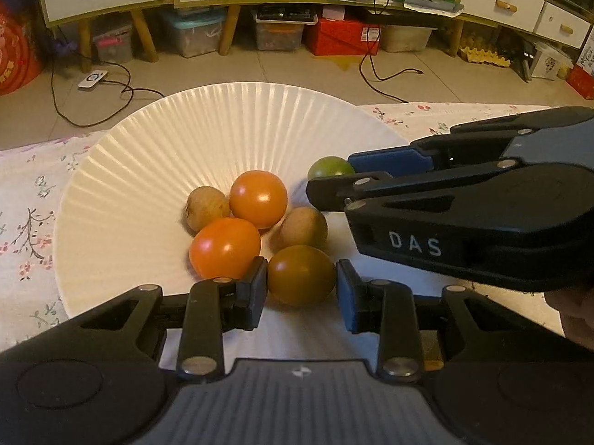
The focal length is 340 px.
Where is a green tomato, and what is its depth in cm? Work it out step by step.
Position in the image: (327, 166)
Edge pixels: (308, 169), (348, 163)
Size in the image = sqrt((348 - 308)^2 + (169 - 163)^2) = 40 px
Actual size ≈ 2.2 cm
Depth = focal length * actual size / size in the image = 340 * 2.2 / 40 = 18.7 cm
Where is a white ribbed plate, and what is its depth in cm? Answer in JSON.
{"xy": [121, 237], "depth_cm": 15.8}
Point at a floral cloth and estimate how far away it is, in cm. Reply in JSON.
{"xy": [29, 187], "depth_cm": 19.3}
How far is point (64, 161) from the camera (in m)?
0.21
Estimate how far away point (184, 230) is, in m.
0.18
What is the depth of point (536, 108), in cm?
36.7
